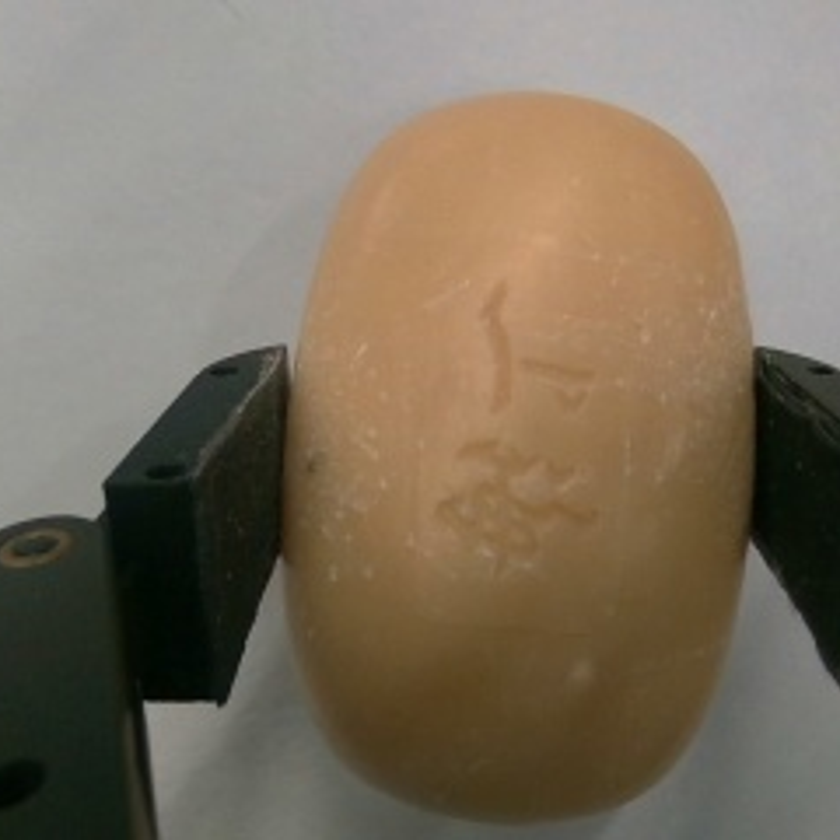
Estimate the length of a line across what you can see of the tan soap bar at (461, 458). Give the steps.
Actual size ≈ 5.7 cm
Endpoints: (288, 458), (750, 458)
Size in pixels = 750 - 288 = 462 px
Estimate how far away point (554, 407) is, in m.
0.083
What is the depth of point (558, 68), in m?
0.133
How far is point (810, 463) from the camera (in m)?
0.086
